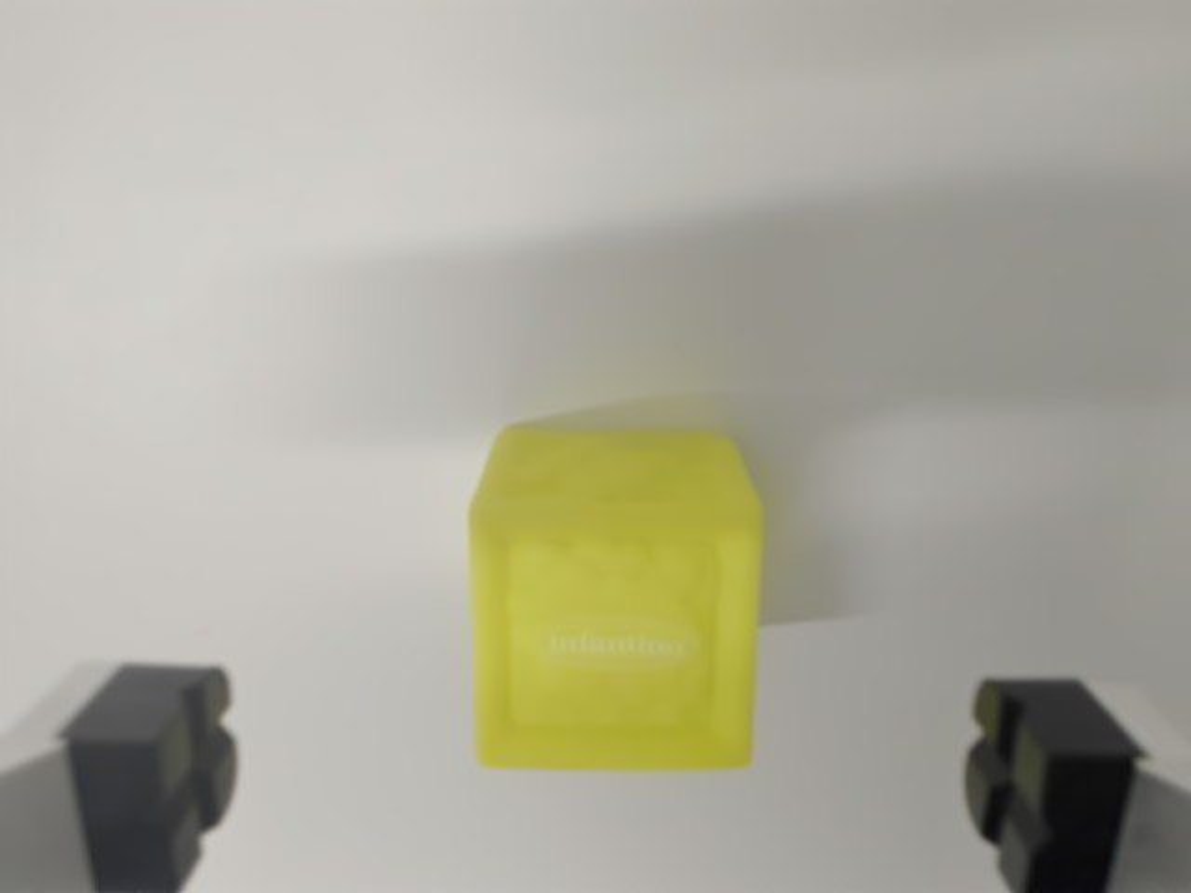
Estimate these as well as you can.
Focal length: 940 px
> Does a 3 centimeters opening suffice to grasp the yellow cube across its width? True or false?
False
